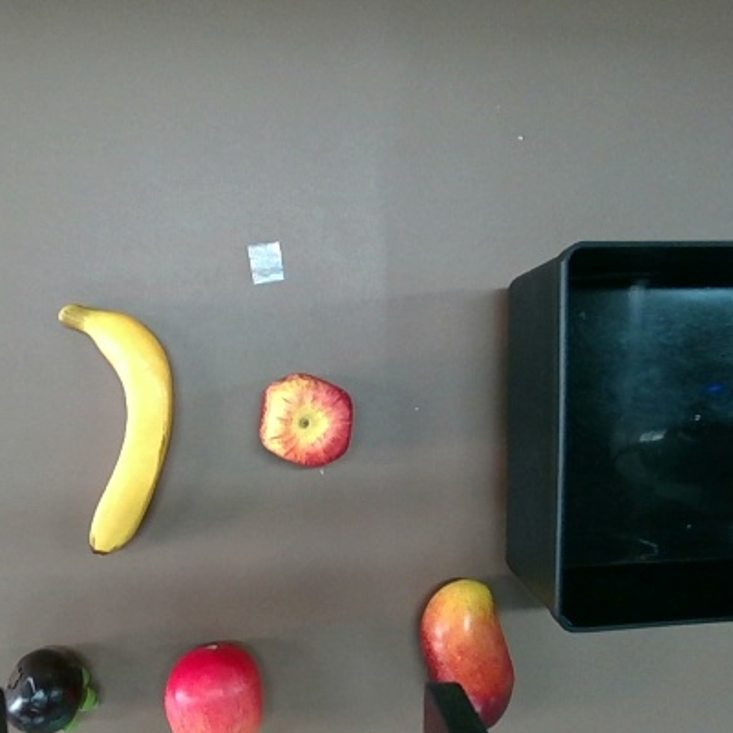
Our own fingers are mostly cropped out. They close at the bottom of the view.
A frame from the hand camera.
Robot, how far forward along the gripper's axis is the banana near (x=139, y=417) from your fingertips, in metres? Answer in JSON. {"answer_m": 0.362}
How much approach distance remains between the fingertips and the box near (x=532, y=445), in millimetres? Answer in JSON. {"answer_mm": 330}
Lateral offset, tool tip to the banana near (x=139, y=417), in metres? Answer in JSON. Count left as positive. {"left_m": 0.082}
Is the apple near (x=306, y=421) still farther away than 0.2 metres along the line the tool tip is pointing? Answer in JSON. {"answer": true}
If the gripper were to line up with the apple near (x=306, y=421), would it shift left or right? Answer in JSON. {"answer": "right"}
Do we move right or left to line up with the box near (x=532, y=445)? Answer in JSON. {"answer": "right"}
